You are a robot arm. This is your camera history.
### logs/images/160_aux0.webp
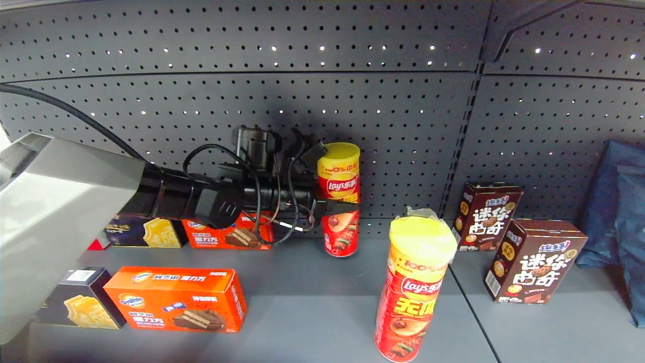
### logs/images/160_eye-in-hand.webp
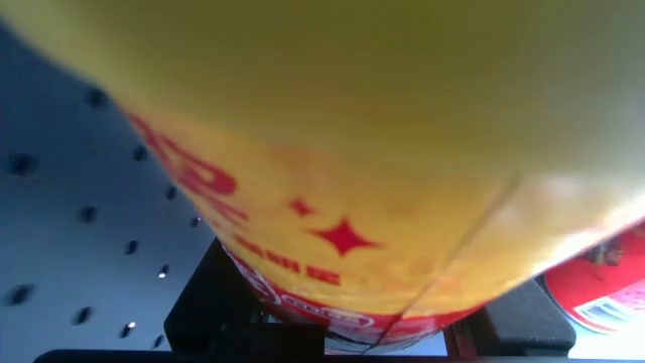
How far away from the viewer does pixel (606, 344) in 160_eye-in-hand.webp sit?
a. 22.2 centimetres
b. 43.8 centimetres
a

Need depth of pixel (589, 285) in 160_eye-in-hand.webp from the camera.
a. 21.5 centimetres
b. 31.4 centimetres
a

